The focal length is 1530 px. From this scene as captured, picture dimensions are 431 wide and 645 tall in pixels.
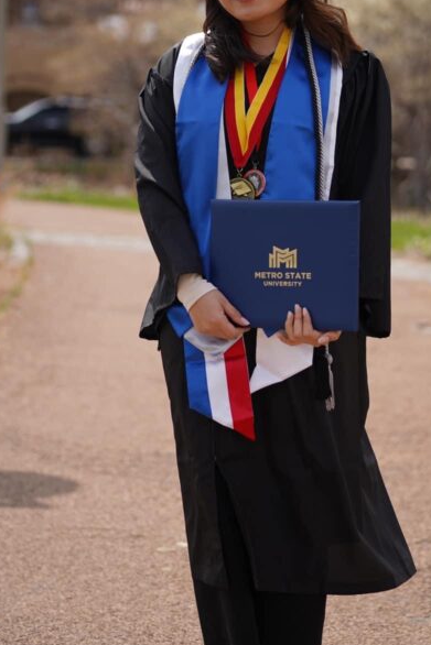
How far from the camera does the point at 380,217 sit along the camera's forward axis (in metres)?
3.75

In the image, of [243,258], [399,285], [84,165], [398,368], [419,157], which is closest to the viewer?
[243,258]

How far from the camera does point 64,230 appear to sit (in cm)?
2065

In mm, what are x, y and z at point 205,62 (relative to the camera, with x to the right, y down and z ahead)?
(-26, -657, 3841)

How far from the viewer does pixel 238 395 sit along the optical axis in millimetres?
3668

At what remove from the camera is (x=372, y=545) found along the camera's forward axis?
3807 mm

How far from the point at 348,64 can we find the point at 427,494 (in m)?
3.19

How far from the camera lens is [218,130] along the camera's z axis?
3.72 m

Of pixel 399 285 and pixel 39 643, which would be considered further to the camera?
pixel 399 285

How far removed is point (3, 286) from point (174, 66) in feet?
31.8

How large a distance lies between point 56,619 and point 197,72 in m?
1.90

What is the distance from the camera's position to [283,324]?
11.8 ft

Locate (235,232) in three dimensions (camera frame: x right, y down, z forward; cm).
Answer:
(5, -21, 356)

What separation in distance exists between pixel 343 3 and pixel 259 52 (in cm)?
2354

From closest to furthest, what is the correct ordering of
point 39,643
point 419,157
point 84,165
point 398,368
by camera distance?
point 39,643 → point 398,368 → point 419,157 → point 84,165

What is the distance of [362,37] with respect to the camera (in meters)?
24.8

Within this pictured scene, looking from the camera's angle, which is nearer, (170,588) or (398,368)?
(170,588)

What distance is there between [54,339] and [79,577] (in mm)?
5760

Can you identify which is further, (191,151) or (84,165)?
(84,165)

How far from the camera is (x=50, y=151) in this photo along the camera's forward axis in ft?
139

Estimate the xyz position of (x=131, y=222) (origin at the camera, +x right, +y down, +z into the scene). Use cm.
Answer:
(-122, -145, 2233)

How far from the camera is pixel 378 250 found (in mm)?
3755

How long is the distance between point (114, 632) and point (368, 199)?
173 centimetres
